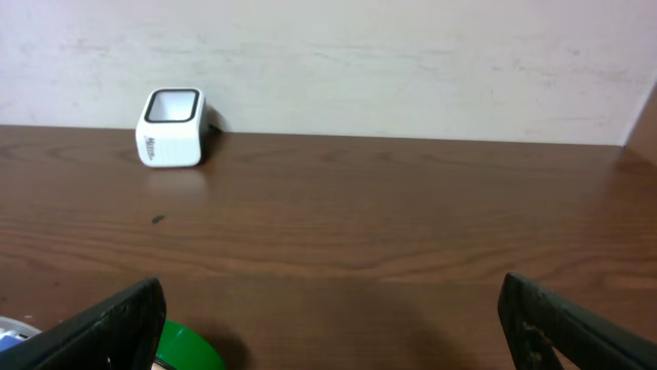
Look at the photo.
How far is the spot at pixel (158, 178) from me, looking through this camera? 46.8 centimetres
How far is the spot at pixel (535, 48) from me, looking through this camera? 52.8 centimetres
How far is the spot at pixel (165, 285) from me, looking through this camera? 30.7 centimetres
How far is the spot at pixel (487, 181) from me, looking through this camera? 48.8 centimetres
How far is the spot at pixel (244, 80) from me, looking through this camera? 56.4 centimetres
